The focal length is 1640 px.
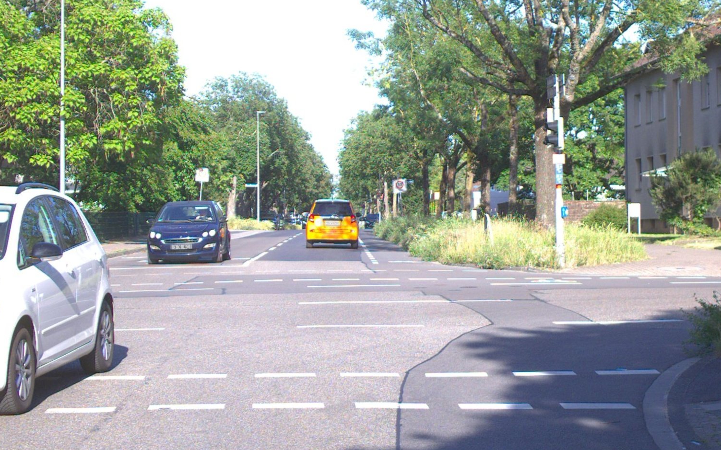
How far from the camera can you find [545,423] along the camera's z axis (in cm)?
1076

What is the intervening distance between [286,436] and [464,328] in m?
8.56

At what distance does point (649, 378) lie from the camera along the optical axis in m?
13.2

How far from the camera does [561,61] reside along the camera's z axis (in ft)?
127

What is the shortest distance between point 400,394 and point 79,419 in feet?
8.12

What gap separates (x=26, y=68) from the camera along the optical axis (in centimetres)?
5091

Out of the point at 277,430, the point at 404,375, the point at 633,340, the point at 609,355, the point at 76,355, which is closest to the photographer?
the point at 277,430

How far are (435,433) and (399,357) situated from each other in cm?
468

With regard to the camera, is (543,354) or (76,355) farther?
(543,354)

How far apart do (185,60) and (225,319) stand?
35.5 meters

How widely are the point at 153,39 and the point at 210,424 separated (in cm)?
4240

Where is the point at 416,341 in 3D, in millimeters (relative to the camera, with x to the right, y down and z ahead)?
(557, 1168, 16499)

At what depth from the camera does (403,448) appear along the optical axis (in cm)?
965

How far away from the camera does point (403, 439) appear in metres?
10.1

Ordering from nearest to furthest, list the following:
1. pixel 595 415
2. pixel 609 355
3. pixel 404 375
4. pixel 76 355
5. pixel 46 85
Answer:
1. pixel 595 415
2. pixel 76 355
3. pixel 404 375
4. pixel 609 355
5. pixel 46 85

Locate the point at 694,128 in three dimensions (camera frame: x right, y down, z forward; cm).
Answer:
(1304, -376, 6411)

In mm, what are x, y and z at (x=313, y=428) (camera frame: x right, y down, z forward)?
(-295, 1287, 10461)

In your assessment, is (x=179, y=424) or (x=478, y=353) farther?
(x=478, y=353)

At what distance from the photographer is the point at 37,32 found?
5293 centimetres

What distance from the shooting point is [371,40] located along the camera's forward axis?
5725 cm

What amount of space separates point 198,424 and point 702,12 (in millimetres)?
27384

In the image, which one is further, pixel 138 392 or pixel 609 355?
pixel 609 355

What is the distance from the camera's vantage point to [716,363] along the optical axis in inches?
544
